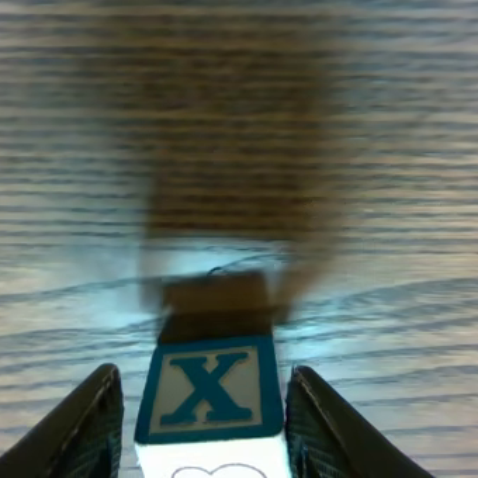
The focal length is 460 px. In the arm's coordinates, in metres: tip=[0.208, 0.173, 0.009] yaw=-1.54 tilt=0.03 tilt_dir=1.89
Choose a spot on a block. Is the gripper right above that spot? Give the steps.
Block: pixel (211, 419)
Where the gripper would land: (201, 390)
Offset right in the picture: about 0.003 m
Offset up in the picture: about -0.002 m
Picture right, in the arm's axes = (cos(yaw), sin(yaw)) = (cos(-1.54), sin(-1.54)) = (0.031, -1.000)
Picture up, in the arm's axes = (-sin(yaw), cos(yaw)) = (1.000, 0.031)
Move = offset right * picture right + offset up * picture up = 0.003 * (0.031, -1.000) + (-0.002) * (1.000, 0.031) = (-0.002, -0.003) m
Goal = tip + move = (0.208, 0.173) + (-0.002, -0.003) = (0.206, 0.170) m
Length of the move = sqrt((-0.002)^2 + (-0.003)^2) = 0.004 m
Lined up (within 0.02 m)? 0.004 < 0.02, so yes
